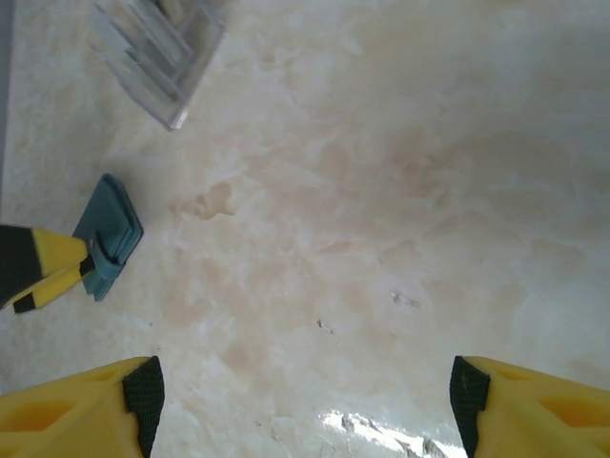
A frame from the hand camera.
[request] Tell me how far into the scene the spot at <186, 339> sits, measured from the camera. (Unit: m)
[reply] 0.295 m
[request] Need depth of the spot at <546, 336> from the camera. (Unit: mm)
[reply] 156 mm
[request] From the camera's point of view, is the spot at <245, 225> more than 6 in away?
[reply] yes
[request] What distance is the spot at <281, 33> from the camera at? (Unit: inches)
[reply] 10.1 in
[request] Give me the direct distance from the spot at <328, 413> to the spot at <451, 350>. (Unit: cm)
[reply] 8.3 cm
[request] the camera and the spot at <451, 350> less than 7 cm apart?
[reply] no
